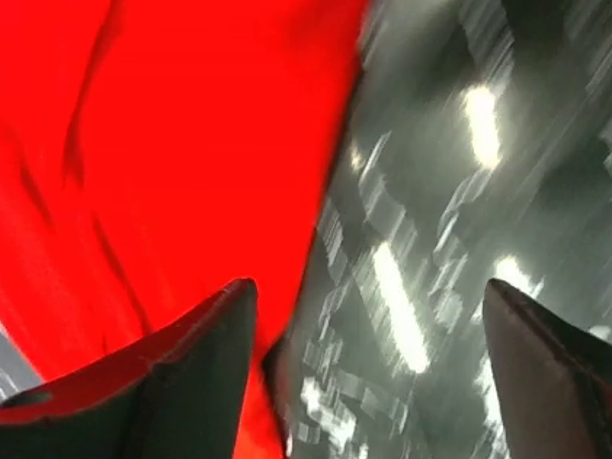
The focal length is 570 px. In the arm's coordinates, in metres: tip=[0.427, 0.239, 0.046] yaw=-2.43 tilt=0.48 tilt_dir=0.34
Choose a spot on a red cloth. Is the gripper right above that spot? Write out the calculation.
Red cloth: at (131, 29)
Where the gripper would land: (418, 213)
Gap right in the image ~ -0.092 m
Gap up in the image ~ 0.045 m
Image right, in the arm's axes = (cos(yaw), sin(yaw)) = (cos(-2.43), sin(-2.43)) = (-0.757, -0.653)
Image up, in the arm's axes = (-sin(yaw), cos(yaw)) = (0.653, -0.757)
Move = gap right * image right + gap up * image up = -0.092 * (-0.757, -0.653) + 0.045 * (0.653, -0.757) = (0.099, 0.026) m
Goal = tip + move = (0.427, 0.239) + (0.099, 0.026) = (0.526, 0.265) m
Length of the move = sqrt(0.099**2 + 0.026**2) = 0.102 m
Lined up (within 0.02 m)? 0.102 >= 0.02, so no
